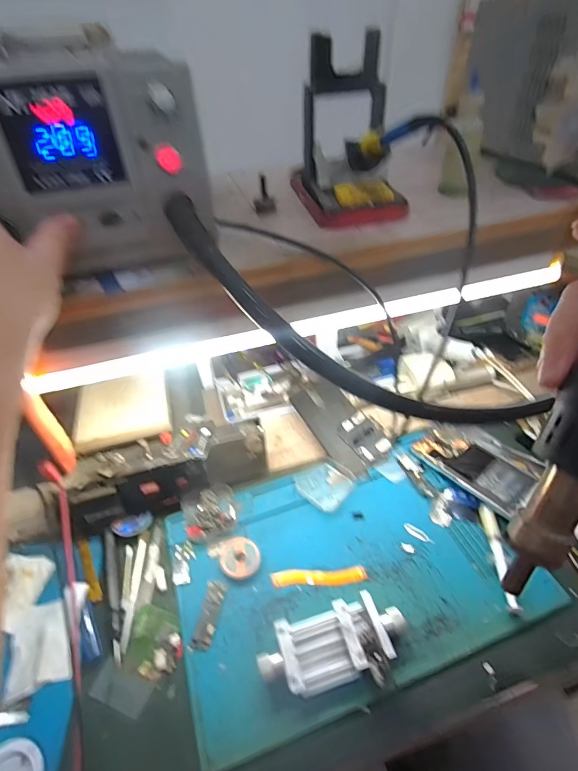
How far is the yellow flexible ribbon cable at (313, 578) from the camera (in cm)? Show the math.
Edges: (271, 580), (367, 575)
True span ~ 10.6 cm
Apparent span = sqrt((367 - 271)**2 + (580 - 575)**2) = 96 px
Focal length ~ 410 px
Depth = focal length * true span / apparent span = 410 * 10.6 / 96 = 45.3 cm
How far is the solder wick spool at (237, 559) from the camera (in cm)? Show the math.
Edges: (240, 536), (240, 581)
True span ~ 5.1 cm
Apparent span = 581 - 536 = 45 px
Depth = focal length * true span / apparent span = 410 * 5.1 / 45 = 46.5 cm
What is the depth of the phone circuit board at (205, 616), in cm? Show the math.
Edges: (220, 581), (198, 651)
True span ~ 7.5 cm
Apparent span = sqrt((220 - 198)**2 + (651 - 581)**2) = 73 px
Depth = focal length * true span / apparent span = 410 * 7.5 / 73 = 42.1 cm
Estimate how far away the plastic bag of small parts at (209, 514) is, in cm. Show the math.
Edges: (209, 487), (209, 542)
True span ~ 6.7 cm
Apparent span = 542 - 487 = 55 px
Depth = focal length * true span / apparent span = 410 * 6.7 / 55 = 49.9 cm
